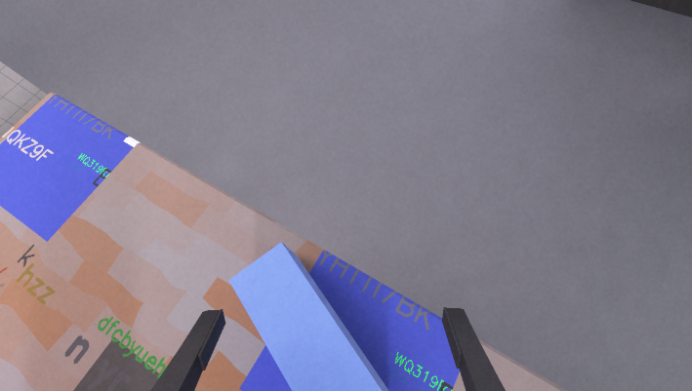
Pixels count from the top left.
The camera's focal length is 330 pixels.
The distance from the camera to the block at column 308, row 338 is 7 inches.
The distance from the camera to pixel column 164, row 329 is 9 inches.
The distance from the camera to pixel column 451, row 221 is 36 inches.
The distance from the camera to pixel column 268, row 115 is 43 inches.
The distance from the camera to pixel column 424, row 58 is 45 inches.
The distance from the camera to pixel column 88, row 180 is 10 inches.
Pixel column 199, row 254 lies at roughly 9 inches from the camera.
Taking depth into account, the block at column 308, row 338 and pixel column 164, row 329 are 4 inches apart.
